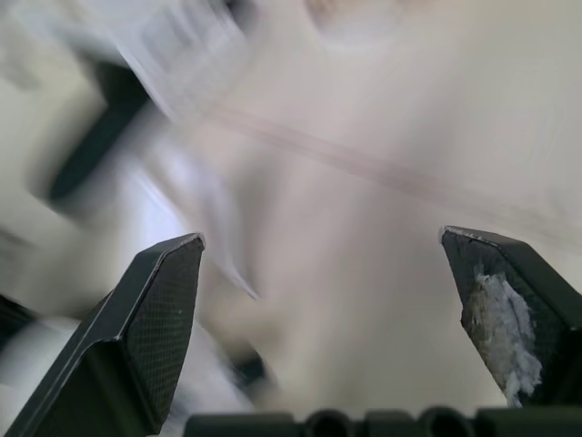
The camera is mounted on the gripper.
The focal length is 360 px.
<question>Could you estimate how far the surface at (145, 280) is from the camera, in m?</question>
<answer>Around 0.07 m</answer>
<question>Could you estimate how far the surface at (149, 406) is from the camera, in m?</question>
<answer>Around 0.07 m</answer>
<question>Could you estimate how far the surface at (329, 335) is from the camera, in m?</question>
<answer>Around 0.16 m</answer>
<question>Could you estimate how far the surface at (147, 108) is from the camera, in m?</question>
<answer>Around 0.26 m</answer>
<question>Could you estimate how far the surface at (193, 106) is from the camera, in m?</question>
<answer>Around 0.26 m</answer>
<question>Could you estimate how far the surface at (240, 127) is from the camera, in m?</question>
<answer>Around 0.24 m</answer>
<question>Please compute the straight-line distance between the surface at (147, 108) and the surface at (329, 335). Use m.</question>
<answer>Around 0.21 m</answer>
